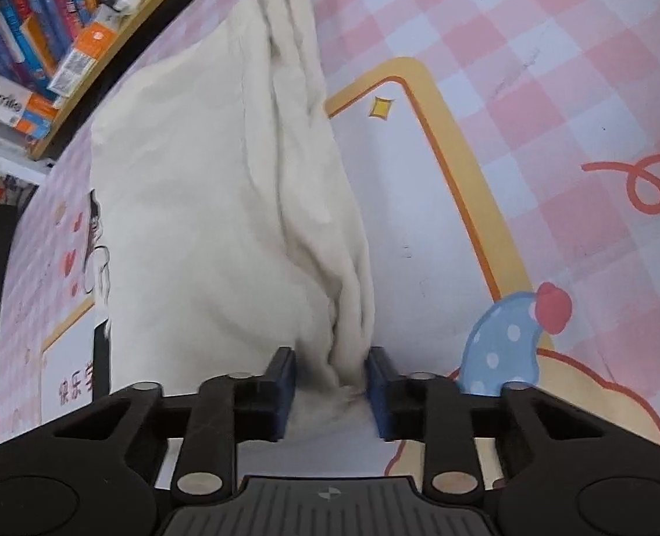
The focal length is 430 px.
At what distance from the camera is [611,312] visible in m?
0.12

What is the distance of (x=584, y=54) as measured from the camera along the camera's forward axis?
0.468 feet

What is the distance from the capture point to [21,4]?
0.42m

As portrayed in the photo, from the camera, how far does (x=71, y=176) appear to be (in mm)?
518

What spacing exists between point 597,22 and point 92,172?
0.39 metres

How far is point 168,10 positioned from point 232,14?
289 millimetres

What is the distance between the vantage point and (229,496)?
0.185 ft

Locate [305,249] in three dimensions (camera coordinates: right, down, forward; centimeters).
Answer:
(-0.9, -0.7, 16.1)

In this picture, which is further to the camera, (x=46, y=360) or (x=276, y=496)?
(x=46, y=360)

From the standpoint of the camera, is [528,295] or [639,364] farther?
[528,295]

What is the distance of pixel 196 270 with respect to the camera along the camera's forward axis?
201 mm

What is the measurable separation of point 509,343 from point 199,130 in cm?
19.9

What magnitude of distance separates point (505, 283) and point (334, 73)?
15.1 cm

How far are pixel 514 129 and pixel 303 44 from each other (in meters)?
0.13

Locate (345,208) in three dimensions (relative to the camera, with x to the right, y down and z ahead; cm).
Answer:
(0.6, -2.4, 17.0)

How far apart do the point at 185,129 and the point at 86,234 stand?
0.804 feet

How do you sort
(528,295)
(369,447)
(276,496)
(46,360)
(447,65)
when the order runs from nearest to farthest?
(276,496) → (528,295) → (369,447) → (447,65) → (46,360)

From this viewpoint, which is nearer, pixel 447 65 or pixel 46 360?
pixel 447 65

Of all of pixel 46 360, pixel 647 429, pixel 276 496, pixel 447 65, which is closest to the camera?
pixel 276 496

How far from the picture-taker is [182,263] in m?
0.21

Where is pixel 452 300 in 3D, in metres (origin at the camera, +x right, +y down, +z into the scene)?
(0.046, 0.013, 0.158)

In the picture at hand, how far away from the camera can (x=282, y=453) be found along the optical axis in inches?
6.86

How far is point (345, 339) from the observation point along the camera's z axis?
14.8 centimetres
